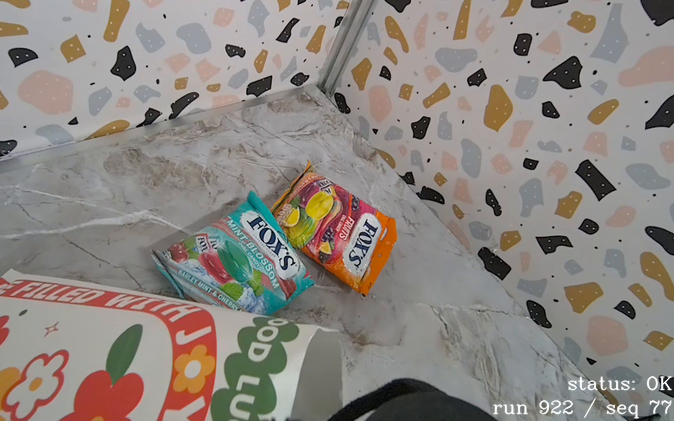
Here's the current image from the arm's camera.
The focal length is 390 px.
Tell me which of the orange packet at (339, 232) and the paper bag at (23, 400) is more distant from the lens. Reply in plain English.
It's the orange packet.
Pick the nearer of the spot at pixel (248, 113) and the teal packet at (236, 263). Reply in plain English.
The teal packet at (236, 263), by the look of it.
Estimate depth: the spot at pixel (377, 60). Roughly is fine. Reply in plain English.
That's 740 millimetres.
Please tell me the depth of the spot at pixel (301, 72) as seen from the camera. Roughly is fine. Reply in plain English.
Depth: 741 millimetres.
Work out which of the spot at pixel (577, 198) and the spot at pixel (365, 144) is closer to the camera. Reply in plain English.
That's the spot at pixel (577, 198).
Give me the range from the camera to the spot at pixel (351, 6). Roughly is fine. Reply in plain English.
It's roughly 703 millimetres from the lens.
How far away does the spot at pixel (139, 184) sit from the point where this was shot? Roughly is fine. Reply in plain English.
The camera is 468 millimetres from the spot at pixel (139, 184).
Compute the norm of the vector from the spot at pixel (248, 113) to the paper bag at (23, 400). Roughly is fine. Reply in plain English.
They're about 526 millimetres apart.
